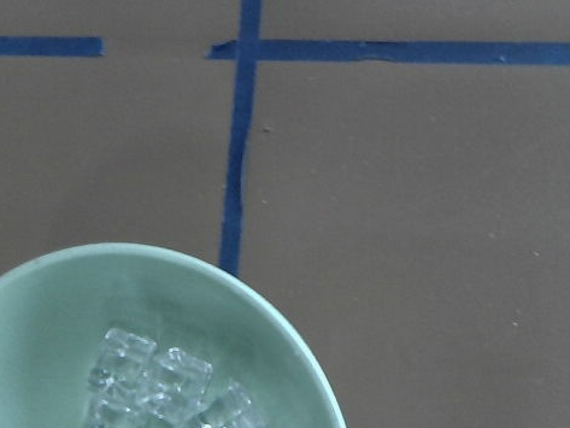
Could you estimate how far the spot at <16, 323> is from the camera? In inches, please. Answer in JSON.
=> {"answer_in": 7.9}
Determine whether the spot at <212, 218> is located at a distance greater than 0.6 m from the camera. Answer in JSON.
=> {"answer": false}
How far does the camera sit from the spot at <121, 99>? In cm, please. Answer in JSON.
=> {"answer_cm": 26.4}
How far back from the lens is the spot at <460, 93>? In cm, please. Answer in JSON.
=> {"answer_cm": 23.6}
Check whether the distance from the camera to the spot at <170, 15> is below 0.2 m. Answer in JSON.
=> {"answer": false}
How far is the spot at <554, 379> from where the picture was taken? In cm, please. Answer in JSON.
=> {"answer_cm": 22.9}
